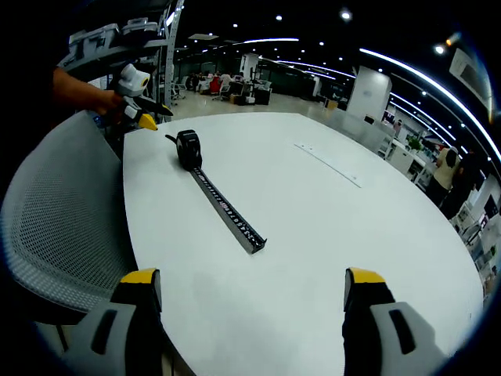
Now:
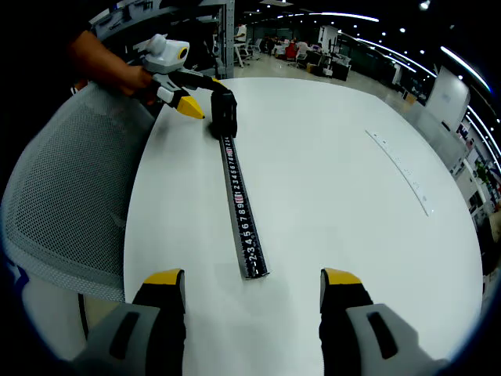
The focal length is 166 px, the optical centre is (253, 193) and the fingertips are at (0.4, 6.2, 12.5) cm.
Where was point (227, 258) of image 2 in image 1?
[228, 249]
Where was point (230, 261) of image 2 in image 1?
[232, 250]
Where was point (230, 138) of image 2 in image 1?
[198, 168]
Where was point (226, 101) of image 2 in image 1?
[192, 139]
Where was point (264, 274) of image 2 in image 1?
[262, 245]
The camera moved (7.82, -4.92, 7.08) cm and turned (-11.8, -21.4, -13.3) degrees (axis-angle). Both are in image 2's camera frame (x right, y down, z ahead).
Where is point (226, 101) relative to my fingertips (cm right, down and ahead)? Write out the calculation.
Match in image 1: (192, 139)
Lens distortion: large, but it mostly cancels out here
Without the rotation = (192, 139) rotated by (11.8, 21.4, 13.3) degrees = (272, 96)
Disparity in x = 272 - 226 = 46 px
Pixels from centre = 272 - 253 = 19 px
Depth = (focal length * move right - pixels from centre * move ahead) / disparity = (166 * 7.82 - 19 * 7.08) / 46 = (1298.12 - 134.52) / 46 = 1163.6 / 46 = 25.3 cm
Right of the camera: about -4.6 cm
Down from the camera: about -16.0 cm
Offset = (right, down, depth) - fingertips = (-4.6, -16.0, 25.3) - (0.4, 6.2, 12.5) = (-5.0, -22.2, 12.8) cm
Between the fingers? no
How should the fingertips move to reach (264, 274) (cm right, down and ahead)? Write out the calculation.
Match in image 1: (262, 245)
Lens distortion: too large to triangulate
Estimated depth: about 16.1 cm
Right of the camera: about 1.1 cm
Down from the camera: about 8.6 cm
Offset = (right, down, depth) - fingertips = (1.1, 8.6, 16.1) - (0.4, 6.2, 12.5) = (0.7, 2.4, 3.6) cm
Between the fingers? no
